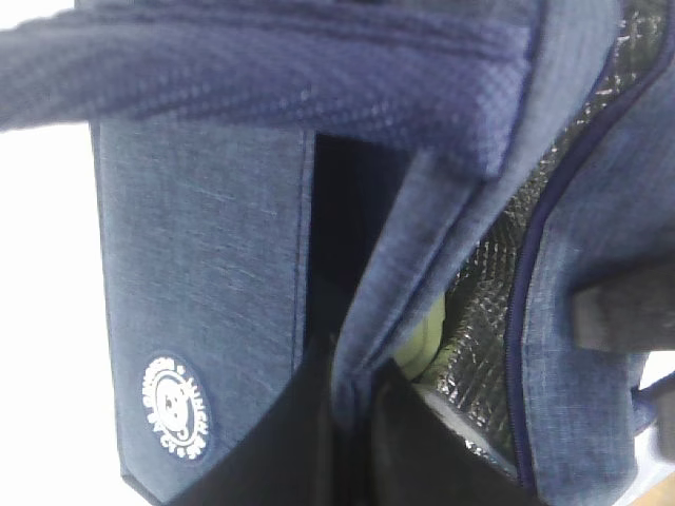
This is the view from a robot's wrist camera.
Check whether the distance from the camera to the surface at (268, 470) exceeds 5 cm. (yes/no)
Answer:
Yes
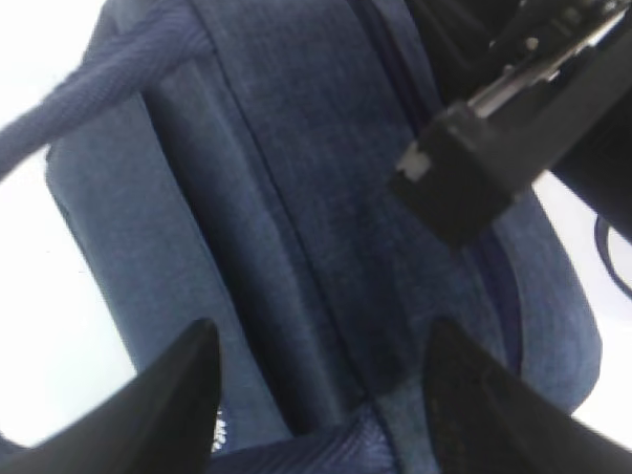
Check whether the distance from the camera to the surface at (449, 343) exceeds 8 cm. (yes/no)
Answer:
Yes
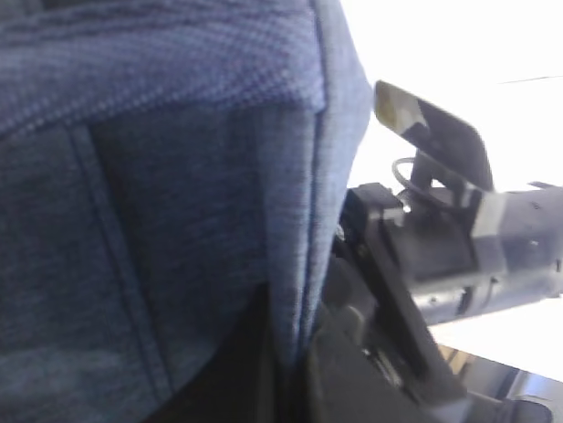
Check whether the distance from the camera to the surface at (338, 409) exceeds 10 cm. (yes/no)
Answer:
No
